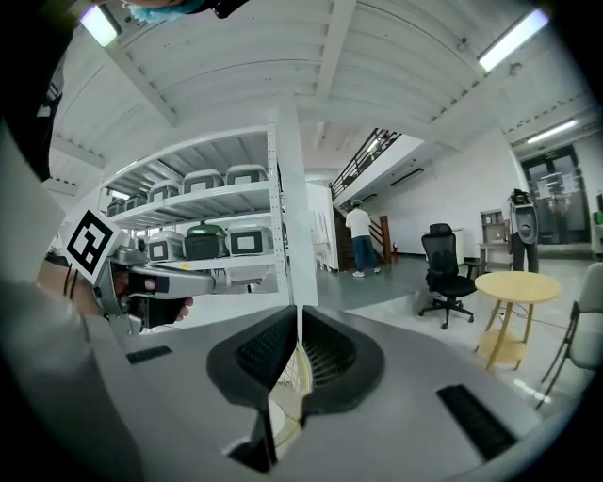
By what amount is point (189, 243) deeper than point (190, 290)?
0.69 metres behind.
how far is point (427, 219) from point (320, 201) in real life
Just about 2.91 metres.
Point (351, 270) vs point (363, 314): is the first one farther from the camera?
Yes
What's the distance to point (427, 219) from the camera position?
Maybe 3.01 metres.
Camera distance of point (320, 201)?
3.75 metres from the camera.
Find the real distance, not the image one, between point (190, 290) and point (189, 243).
0.94 metres
